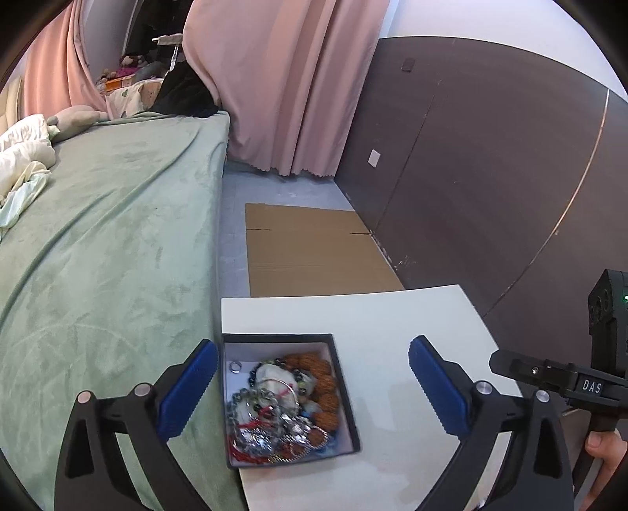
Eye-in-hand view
**Question:** What depth does the camera see the dark wall panel seen at <491, 177> at?
[A] 1246 millimetres
[B] 622 millimetres
[C] 2496 millimetres
[D] 5001 millimetres
**Answer:** [B] 622 millimetres

**Question:** How far does the green cover seen at <106, 244> sit from the dark wall panel seen at <491, 177>?
[A] 2240 millimetres
[B] 1052 millimetres
**Answer:** [B] 1052 millimetres

**Question:** Tell me how far into the scene the white table seen at <397, 326> sits, measured from the camera.
[A] 334 millimetres
[B] 1171 millimetres
[C] 626 millimetres
[D] 2191 millimetres
**Answer:** [A] 334 millimetres

